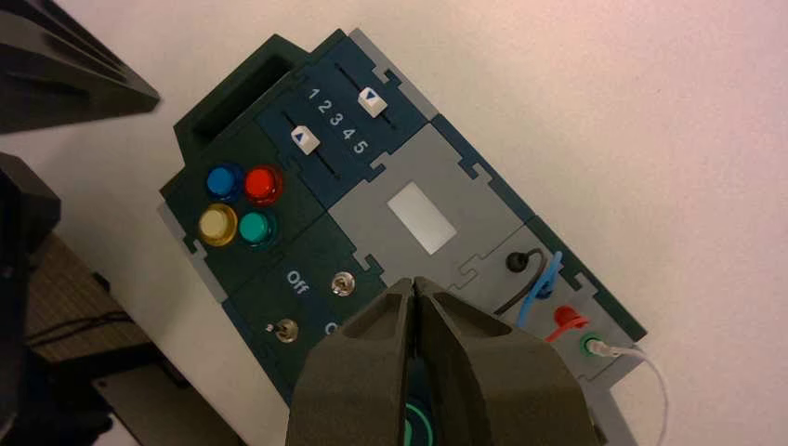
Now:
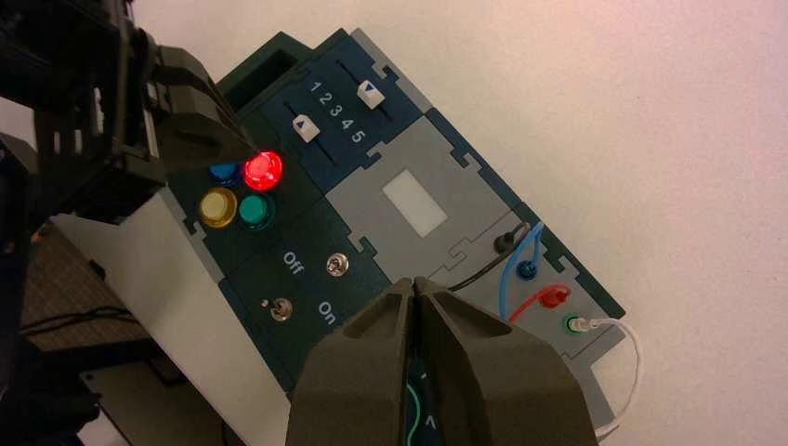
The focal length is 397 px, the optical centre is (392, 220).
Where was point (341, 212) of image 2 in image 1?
[345, 228]
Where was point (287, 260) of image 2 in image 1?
[291, 280]
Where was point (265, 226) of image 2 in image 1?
[267, 244]
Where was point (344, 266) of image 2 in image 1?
[350, 285]
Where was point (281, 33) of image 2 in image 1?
[275, 36]
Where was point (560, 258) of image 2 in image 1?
[577, 275]
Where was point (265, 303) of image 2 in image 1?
[270, 327]
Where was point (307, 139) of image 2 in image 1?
[307, 152]
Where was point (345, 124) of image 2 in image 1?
[346, 133]
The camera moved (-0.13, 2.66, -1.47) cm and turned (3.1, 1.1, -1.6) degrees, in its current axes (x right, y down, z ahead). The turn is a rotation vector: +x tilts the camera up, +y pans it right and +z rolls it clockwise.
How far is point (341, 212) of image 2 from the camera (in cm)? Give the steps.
Match in image 1: (345, 228)
Lens distortion: small
Corrected for the turn = (345, 228) rotated by (-3.1, -1.1, 1.6) degrees = (337, 248)
Disparity in y = 248 - 212 = 36 px
Pixels from centre = 248 - 220 = 28 px
Depth = (focal length * move down - pixels from centre * move ahead) / disparity = (397 * 2.66 - 28 * (-1.47)) / 36 = (1056.02 - (-41.16)) / 36 = 1097.18 / 36 = 30.5 cm
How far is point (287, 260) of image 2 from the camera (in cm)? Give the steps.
Match in image 1: (291, 280)
Lens distortion: small
Corrected for the turn = (291, 280) rotated by (-3.1, -1.1, 1.6) degrees = (280, 300)
Disparity in y = 300 - 260 = 40 px
Pixels from centre = 300 - 220 = 80 px
Depth = (focal length * move down - pixels from centre * move ahead) / disparity = (397 * 2.66 - 80 * (-1.47)) / 40 = (1056.02 - (-117.6)) / 40 = 1173.62 / 40 = 29.3 cm
